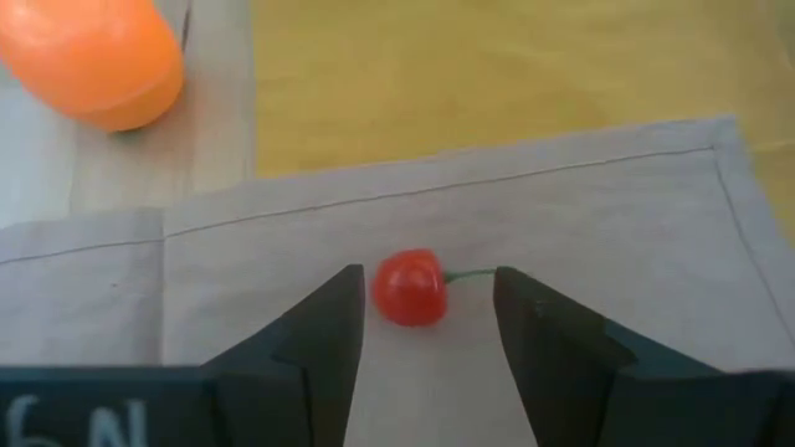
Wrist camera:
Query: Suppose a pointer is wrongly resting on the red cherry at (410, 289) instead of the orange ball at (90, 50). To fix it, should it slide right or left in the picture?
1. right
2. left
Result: 2.
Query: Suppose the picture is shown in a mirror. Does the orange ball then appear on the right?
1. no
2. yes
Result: 2.
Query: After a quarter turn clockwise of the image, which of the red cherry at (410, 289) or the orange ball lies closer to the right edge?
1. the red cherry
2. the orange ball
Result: 2.
